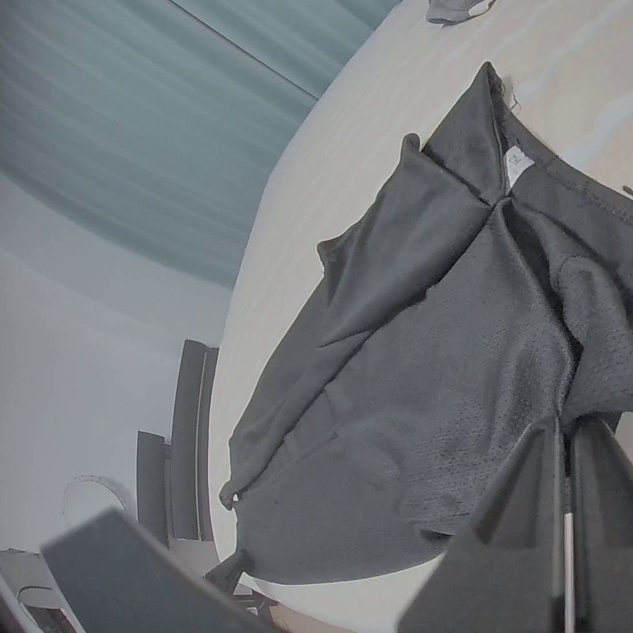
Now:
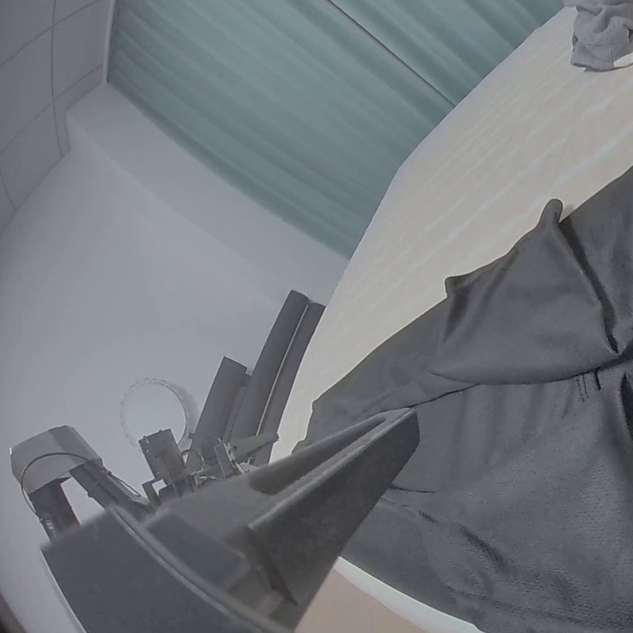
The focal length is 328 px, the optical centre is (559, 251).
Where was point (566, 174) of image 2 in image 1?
[428, 120]
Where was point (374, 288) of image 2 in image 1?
[259, 303]
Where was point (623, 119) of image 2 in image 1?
[480, 57]
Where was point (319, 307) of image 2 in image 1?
[215, 350]
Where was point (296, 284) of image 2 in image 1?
[190, 333]
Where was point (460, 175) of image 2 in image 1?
[328, 159]
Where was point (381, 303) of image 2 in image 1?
[268, 314]
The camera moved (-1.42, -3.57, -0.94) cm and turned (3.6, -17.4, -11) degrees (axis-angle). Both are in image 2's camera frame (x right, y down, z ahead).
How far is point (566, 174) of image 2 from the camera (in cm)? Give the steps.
In image 1: (428, 120)
Lens distortion: too large to triangulate
Depth ≈ 29.2 cm
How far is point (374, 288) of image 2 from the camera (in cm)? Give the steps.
In image 1: (259, 303)
Lens distortion: too large to triangulate
Depth ≈ 56.6 cm
